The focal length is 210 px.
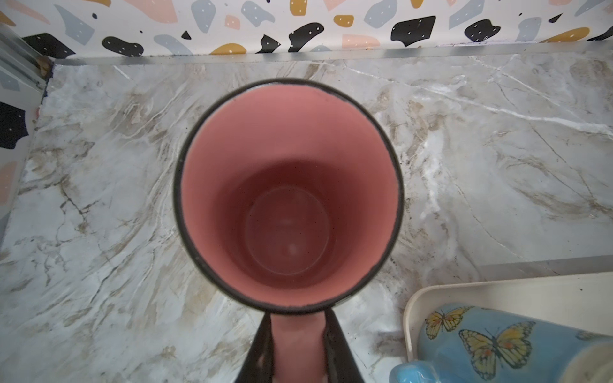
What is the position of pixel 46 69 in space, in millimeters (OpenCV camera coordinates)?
(-357, -174, 301)

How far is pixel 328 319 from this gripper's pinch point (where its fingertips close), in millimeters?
23

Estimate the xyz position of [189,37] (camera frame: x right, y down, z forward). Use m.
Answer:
(-0.153, -0.207, 0.290)

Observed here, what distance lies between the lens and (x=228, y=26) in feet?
0.92

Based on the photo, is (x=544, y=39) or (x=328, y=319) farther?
(x=544, y=39)

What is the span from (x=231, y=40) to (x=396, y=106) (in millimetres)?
239

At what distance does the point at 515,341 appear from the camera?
12.7cm

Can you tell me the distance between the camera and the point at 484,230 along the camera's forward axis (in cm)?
23.1

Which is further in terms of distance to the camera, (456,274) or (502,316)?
(456,274)

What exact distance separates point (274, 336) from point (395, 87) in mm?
303

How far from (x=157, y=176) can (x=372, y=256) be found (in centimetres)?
25.9

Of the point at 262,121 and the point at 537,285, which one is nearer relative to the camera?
the point at 262,121

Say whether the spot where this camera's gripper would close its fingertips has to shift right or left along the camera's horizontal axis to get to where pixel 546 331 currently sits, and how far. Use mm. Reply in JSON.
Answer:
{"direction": "right", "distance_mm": 138}

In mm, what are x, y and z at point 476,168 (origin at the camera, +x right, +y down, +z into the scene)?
(202, -37, 250)

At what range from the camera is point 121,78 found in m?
0.28

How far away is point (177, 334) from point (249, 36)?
345 millimetres

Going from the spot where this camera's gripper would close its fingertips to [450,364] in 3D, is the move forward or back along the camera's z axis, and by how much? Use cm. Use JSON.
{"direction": "forward", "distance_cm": 6.6}

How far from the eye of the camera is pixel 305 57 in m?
0.30

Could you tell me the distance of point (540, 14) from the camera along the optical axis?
0.29 meters

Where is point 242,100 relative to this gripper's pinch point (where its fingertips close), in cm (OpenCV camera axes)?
(-2.4, -9.0, -0.4)

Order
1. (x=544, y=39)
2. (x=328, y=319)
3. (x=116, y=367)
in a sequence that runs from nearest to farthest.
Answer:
(x=328, y=319) → (x=116, y=367) → (x=544, y=39)

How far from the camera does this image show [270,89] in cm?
9.1

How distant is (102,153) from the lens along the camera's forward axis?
0.25 meters

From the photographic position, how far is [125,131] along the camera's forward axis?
0.26 meters

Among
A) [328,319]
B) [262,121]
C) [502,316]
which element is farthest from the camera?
[502,316]

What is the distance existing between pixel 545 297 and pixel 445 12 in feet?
1.08

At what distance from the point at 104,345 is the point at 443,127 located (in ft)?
1.39
